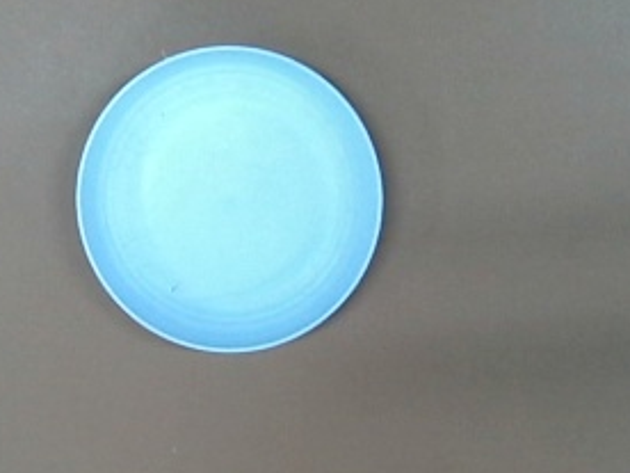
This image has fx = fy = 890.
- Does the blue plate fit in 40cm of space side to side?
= yes
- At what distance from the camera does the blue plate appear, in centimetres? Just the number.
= 59.1
